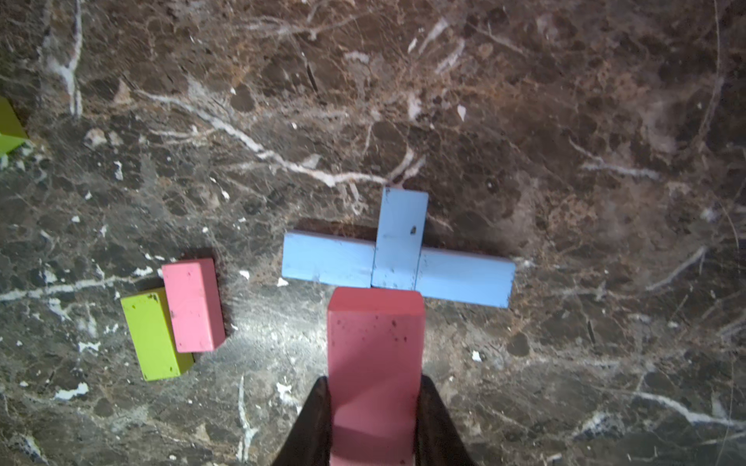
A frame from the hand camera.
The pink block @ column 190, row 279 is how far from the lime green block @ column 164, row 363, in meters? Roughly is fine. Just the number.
0.06
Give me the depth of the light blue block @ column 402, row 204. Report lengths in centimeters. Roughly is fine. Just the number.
16
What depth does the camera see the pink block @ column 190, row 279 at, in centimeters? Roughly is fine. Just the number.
18
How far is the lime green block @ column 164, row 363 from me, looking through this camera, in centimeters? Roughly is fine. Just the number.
19
